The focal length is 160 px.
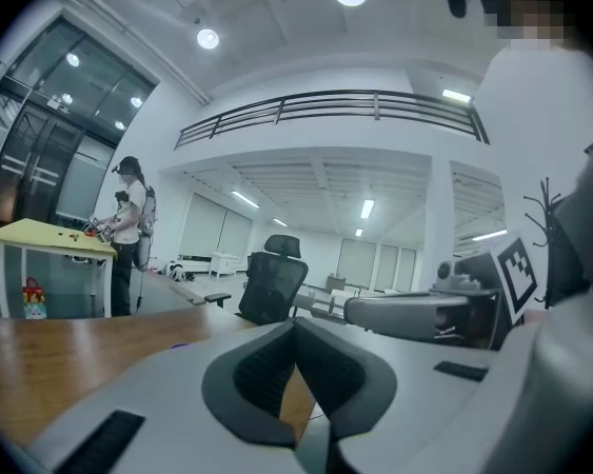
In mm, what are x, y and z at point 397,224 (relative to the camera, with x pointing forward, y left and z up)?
(4118, -2890, 366)

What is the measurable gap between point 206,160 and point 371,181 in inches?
116.63

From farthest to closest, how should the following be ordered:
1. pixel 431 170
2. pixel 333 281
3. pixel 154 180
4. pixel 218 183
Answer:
pixel 333 281, pixel 218 183, pixel 154 180, pixel 431 170

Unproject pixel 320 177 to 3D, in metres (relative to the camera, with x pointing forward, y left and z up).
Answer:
(2.616, -0.413, 1.019)

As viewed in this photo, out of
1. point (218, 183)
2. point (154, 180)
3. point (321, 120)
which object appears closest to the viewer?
point (321, 120)

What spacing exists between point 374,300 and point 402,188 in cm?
317.2

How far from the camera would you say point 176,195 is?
3613mm

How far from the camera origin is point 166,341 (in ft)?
1.06

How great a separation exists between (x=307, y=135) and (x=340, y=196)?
1.89 metres

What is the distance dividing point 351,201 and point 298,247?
279.9 cm

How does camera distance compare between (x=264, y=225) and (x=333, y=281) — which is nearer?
(x=333, y=281)

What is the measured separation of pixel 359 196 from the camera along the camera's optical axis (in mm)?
3298

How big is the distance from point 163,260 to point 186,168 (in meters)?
2.48

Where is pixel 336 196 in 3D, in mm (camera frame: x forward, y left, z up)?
(3542, -916, 935)

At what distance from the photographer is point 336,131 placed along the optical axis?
176.3 centimetres

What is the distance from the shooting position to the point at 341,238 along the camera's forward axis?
5870 millimetres

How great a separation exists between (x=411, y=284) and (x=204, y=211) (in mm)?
7671

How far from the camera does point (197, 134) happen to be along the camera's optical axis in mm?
2928

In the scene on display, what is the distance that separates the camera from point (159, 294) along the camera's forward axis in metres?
2.03

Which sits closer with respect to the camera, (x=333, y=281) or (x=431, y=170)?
(x=431, y=170)

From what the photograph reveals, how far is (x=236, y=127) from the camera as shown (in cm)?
245.2

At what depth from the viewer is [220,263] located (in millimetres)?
4928

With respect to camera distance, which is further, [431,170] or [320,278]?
[320,278]
